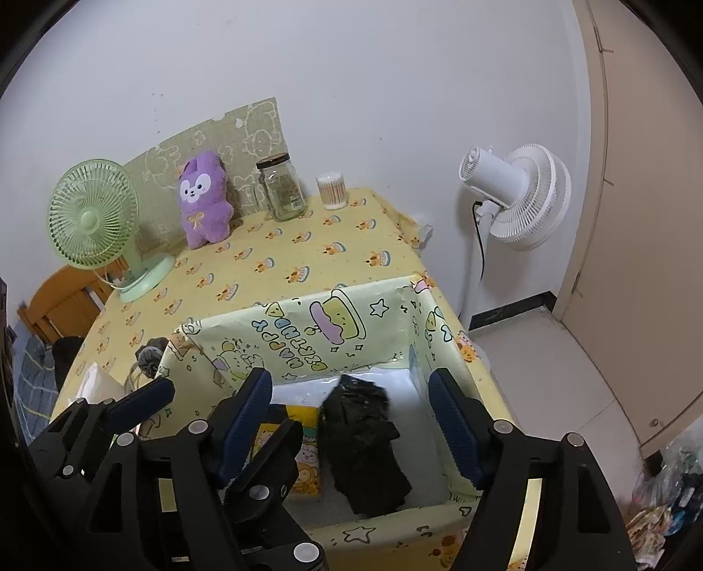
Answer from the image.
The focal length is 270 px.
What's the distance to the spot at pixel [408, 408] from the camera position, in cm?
20.0
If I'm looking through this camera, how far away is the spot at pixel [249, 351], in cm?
20.1
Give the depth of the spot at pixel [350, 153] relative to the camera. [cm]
58.9
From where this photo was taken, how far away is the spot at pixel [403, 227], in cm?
70.2
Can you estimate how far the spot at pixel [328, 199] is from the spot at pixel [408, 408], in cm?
46.4
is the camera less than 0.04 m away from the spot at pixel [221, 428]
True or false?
false
